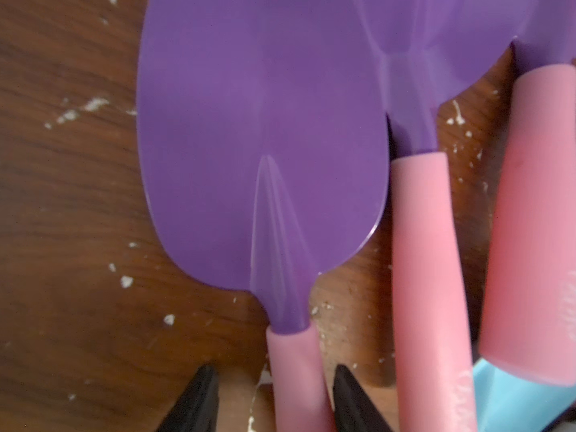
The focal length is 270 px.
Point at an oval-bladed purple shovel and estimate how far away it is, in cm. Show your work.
Pixel: (260, 122)
Edge pixels: (147, 195), (385, 195)
Span in the image = 385 - 147 = 238 px
Physical span ≈ 7.8 cm
Distance from the camera = focal length * physical span / span in the image = 270 * 7.8 / 238 = 8.8 cm
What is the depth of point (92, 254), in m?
0.080
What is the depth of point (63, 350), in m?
0.083
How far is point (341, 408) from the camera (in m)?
0.078
